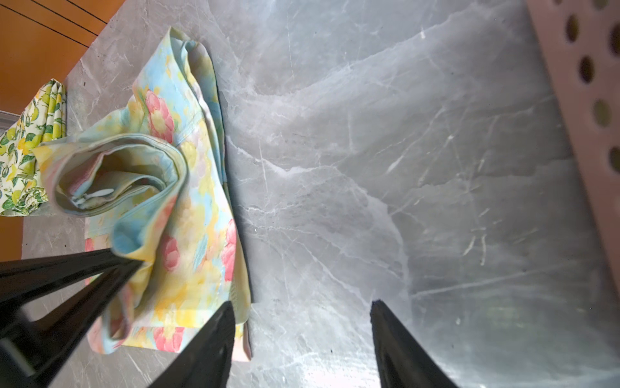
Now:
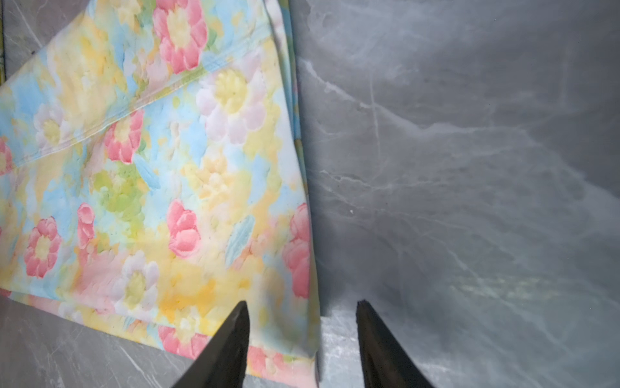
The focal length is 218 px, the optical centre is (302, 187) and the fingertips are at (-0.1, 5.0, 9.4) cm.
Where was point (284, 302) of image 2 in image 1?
[219, 287]
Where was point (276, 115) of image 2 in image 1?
[210, 166]
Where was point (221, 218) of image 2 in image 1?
[190, 239]
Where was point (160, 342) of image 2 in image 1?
[154, 343]
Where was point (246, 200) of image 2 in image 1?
[203, 223]
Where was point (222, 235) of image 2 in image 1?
[191, 250]
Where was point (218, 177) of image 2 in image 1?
[187, 211]
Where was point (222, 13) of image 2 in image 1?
[178, 109]
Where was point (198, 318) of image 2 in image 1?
[175, 311]
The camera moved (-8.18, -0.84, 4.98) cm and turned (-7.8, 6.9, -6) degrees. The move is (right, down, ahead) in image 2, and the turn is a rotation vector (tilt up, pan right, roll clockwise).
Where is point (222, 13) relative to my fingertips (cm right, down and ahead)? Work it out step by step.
In image 1: (178, 109)
Lens distortion: small
Corrected for the turn = (178, 109) rotated by (7.8, -6.9, 6) degrees = (142, 49)
Disparity in x = 142 − 222 = -80 px
Pixels from centre = 142 − 302 = -160 px
Depth = (focal length × move right − pixels from centre × move ahead) ÷ disparity = (218 × (-8.18) − (-160) × 4.98) ÷ (-80) = (-1783.24 − (-796.8)) ÷ (-80) = -986.44 ÷ (-80) = 12.3 cm
Right of the camera ≈ -4.5 cm
Down from the camera ≈ -9.3 cm
Offset = (right, down, depth) − fingertips = (-4.5, -9.3, 12.3) − (-0.1, 5.0, 9.4) = (-4.4, -14.3, 2.9) cm
Between the fingers? no
